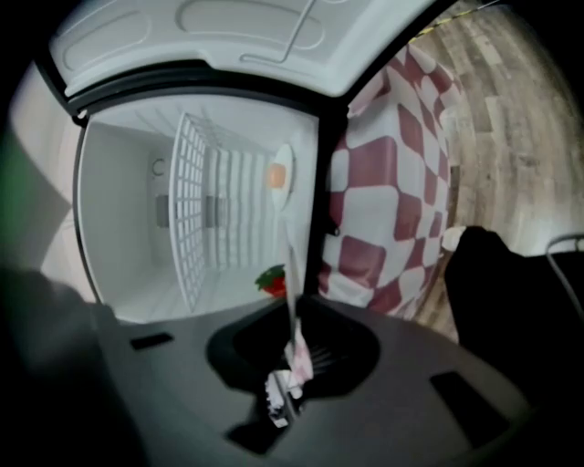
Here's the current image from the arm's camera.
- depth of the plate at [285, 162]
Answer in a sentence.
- The distance from the camera to the plate at [285, 162] is 10.9 inches.
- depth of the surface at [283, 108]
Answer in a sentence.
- The distance from the camera to the surface at [283, 108] is 6.5 inches.
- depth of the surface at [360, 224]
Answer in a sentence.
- The distance from the camera to the surface at [360, 224] is 6.9 inches.
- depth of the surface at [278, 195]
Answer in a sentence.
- The distance from the camera to the surface at [278, 195] is 12.5 inches.
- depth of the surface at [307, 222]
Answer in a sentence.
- The distance from the camera to the surface at [307, 222] is 8.6 inches.
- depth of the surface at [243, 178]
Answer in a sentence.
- The distance from the camera to the surface at [243, 178] is 13.8 inches.
